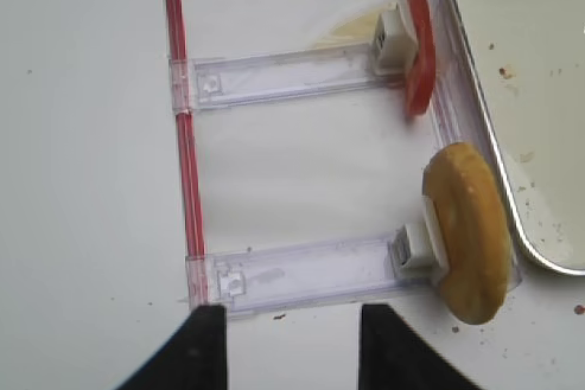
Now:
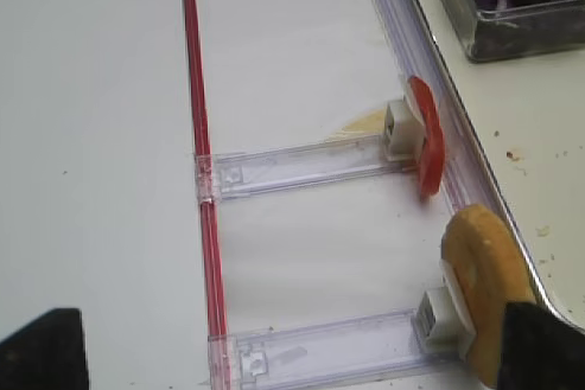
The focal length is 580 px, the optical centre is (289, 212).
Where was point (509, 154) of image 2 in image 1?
[502, 71]
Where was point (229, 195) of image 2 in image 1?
[207, 106]
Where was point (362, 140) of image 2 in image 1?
[350, 49]
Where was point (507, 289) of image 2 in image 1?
[486, 242]
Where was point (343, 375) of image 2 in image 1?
[318, 296]
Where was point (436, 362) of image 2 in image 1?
[408, 286]
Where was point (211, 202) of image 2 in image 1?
[188, 113]
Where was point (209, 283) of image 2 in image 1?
[187, 201]
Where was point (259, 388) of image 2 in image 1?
[237, 307]
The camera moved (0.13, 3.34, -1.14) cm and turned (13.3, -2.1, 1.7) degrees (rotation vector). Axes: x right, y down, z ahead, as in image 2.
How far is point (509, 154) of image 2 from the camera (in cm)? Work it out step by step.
In image 1: (502, 71)
Lens distortion: small
With the camera's turn undone = (502, 71) rotated by (-13.3, 2.1, -1.7) degrees = (517, 201)
Shift in y = 201 - 154 = 47 px
Pixels from centre = 201 - 212 = -11 px
Depth = (focal length × move down - pixels from centre × move ahead) / shift = (580 × 3.34 - (-11) × (-1.14)) / 47 = (1937.2 - 12.54) / 47 = 1924.66 / 47 = 41.0 cm
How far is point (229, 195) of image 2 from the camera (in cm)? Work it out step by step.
In image 1: (207, 106)
Lens distortion: small
With the camera's turn undone = (207, 106) rotated by (-13.3, 2.1, -1.7) degrees = (229, 244)
Shift in y = 244 - 195 = 49 px
Pixels from centre = 244 - 212 = 32 px
Depth = (focal length × move down - pixels from centre × move ahead) / shift = (580 × 3.34 - 32 × (-1.14)) / 49 = (1937.2 - (-36.48)) / 49 = 1973.68 / 49 = 40.3 cm
